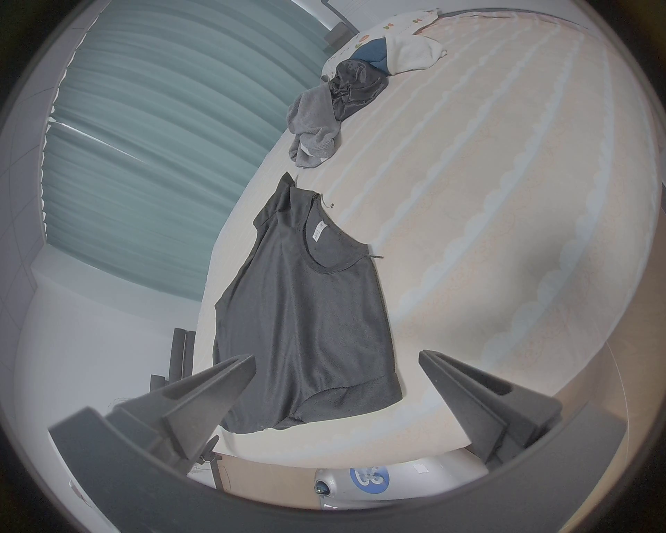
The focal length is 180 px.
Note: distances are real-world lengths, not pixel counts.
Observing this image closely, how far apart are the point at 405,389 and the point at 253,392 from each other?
11.04 inches

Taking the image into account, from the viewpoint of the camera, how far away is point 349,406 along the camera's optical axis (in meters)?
0.143

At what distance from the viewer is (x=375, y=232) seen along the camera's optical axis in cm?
20.4

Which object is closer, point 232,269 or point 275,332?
point 275,332

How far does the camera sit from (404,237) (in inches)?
6.85

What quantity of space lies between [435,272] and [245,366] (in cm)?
15.4

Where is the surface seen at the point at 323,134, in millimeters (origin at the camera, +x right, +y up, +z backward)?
(-19, 274, -320)

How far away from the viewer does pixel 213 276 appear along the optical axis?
2.954 feet

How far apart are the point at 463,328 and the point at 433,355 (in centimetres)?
5.6

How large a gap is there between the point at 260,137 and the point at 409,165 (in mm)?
1503

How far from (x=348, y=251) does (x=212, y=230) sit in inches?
74.11

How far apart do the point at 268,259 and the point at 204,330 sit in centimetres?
65.5

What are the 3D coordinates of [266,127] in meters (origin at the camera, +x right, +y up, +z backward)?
(-0.517, 1.097, -1.147)

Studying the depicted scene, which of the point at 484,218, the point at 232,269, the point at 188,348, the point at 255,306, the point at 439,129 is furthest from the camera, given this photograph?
the point at 188,348

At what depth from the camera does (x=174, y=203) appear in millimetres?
1253

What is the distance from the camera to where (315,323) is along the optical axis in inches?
8.45

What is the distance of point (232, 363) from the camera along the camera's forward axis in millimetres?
74

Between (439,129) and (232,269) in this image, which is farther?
(232,269)

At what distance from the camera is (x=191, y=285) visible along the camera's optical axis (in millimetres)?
1974

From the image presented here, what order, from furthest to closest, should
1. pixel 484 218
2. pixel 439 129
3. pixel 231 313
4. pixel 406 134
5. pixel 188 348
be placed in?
1. pixel 188 348
2. pixel 231 313
3. pixel 406 134
4. pixel 439 129
5. pixel 484 218

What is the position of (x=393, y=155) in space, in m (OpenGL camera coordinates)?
(0.085, 0.155, -0.219)

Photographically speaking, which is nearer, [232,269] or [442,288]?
[442,288]

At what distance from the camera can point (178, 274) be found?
5.844 feet
